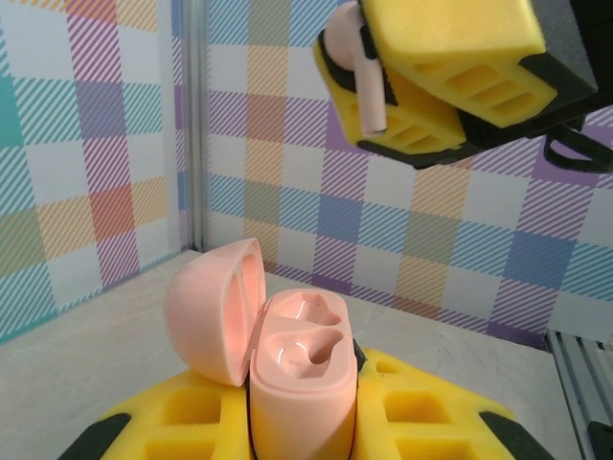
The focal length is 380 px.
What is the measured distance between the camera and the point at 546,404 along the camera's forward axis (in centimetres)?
48.0

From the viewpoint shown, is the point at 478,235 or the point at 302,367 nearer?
the point at 302,367

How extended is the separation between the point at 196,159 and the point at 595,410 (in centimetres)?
79.4

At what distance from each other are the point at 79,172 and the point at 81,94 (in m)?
0.122

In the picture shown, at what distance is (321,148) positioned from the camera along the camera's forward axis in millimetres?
726

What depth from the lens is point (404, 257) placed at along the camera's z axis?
28.24 inches

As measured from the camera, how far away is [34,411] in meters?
0.412

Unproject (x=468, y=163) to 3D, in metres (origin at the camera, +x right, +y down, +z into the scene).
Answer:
(0.280, -0.113, 0.624)

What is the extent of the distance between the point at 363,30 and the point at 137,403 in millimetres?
89

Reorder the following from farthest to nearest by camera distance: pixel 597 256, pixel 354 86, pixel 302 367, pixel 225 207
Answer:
pixel 225 207
pixel 597 256
pixel 354 86
pixel 302 367

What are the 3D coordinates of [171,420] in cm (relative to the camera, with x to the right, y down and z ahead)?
(-2.3, 3.4, 6.6)

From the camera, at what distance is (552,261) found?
0.613 metres

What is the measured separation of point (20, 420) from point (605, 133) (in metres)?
0.821

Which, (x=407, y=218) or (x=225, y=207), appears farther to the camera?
(x=225, y=207)

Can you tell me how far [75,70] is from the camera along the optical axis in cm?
56.3

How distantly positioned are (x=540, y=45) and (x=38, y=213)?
0.646 metres

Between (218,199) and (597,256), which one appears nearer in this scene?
(597,256)

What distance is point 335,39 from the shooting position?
90mm

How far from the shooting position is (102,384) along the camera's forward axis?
17.90 inches

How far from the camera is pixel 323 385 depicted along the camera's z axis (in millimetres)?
62

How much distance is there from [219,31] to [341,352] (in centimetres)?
80.6

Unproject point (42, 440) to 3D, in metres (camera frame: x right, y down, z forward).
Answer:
(-0.264, 0.214, 0.381)

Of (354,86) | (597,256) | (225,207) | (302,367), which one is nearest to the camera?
(302,367)
